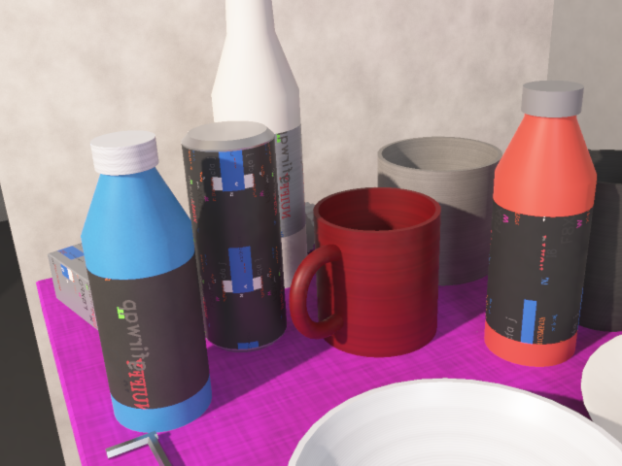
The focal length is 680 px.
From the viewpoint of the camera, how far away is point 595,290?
415mm

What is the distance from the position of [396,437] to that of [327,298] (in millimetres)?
111

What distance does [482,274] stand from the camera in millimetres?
497

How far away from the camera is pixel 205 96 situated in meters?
0.845

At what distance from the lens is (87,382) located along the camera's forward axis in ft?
1.306

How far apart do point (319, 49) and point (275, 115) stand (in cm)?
47.4

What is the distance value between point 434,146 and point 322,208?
0.152m

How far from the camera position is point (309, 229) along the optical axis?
1.758 feet

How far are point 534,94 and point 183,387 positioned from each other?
9.19 inches

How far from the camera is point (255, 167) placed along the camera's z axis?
14.77 inches

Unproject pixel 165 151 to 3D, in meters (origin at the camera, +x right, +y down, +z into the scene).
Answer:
(-0.180, -0.101, 0.846)

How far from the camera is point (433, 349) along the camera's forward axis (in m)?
0.414

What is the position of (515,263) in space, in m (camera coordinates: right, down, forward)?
(0.112, 0.017, 0.376)

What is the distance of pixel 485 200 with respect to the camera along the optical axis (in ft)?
1.554

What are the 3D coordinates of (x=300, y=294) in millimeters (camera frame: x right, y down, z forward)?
(-6, 34, 374)

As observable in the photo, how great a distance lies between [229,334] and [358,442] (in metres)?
0.124

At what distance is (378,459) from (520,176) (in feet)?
0.529

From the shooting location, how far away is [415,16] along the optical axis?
3.075ft
